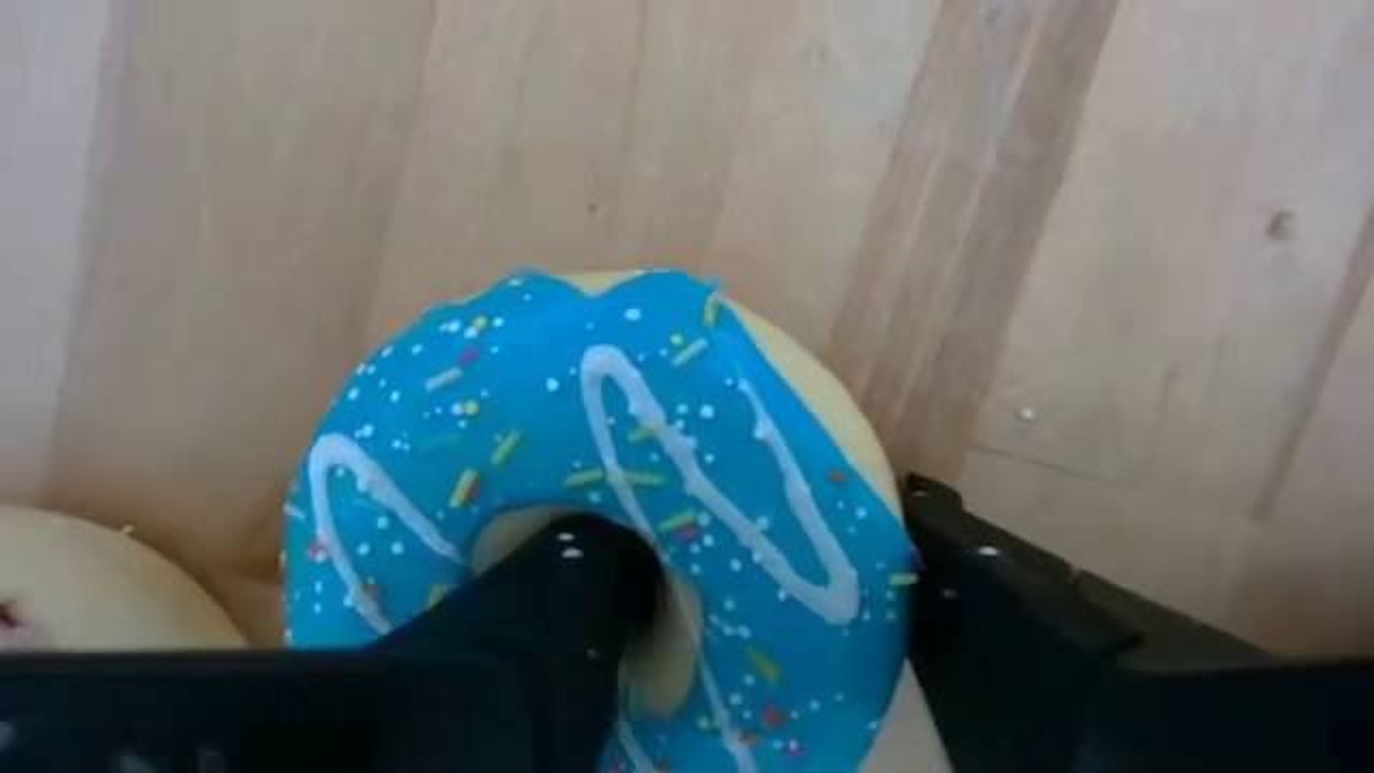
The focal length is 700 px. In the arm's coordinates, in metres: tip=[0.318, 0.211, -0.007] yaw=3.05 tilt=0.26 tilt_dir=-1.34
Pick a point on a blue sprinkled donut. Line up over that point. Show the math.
Blue sprinkled donut: pixel (623, 494)
Where the gripper would land: (756, 506)
Error right in the image ≈ -0.015 m
Error up in the image ≈ 0.010 m
Image right, in the arm's axes = (cos(yaw), sin(yaw)) = (cos(3.05), sin(3.05)) = (-0.996, 0.091)
Image up, in the arm's axes = (-sin(yaw), cos(yaw)) = (-0.091, -0.996)
Move = error right × image right + error up × image up = -0.015 × (-0.996, 0.091) + 0.010 × (-0.091, -0.996) = (0.014, -0.011) m
New position = tip + move = (0.318, 0.211) + (0.014, -0.011) = (0.332, 0.200) m
Distance to move = √(0.014² + (-0.011)²) = 0.018 m
Lined up before moving (within 0.02 m)? 0.018 < 0.02, so yes
